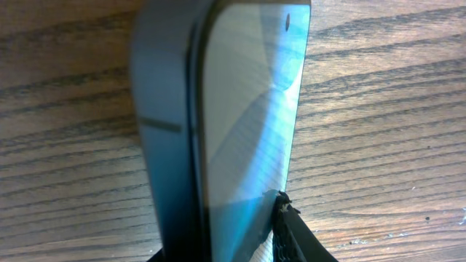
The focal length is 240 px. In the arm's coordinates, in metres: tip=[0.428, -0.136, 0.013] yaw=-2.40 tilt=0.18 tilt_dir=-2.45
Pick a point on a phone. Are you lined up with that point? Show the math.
Phone: pixel (219, 49)
Going straight down, the gripper lands at: (224, 183)
Error right in the image ≈ -0.003 m
Error up in the image ≈ 0.063 m
Image right, in the arm's axes = (cos(yaw), sin(yaw)) = (cos(-2.40), sin(-2.40)) = (-0.737, -0.675)
Image up, in the arm's axes = (-sin(yaw), cos(yaw)) = (0.675, -0.737)
Move = error right × image right + error up × image up = -0.003 × (-0.737, -0.675) + 0.063 × (0.675, -0.737) = (0.045, -0.044) m
Target = tip + move = (0.428, -0.136) + (0.045, -0.044) = (0.473, -0.180) m
Distance to move = √(0.045² + (-0.044)²) = 0.063 m
Lined up (within 0.02 m)? 0.063 ≥ 0.02, so no
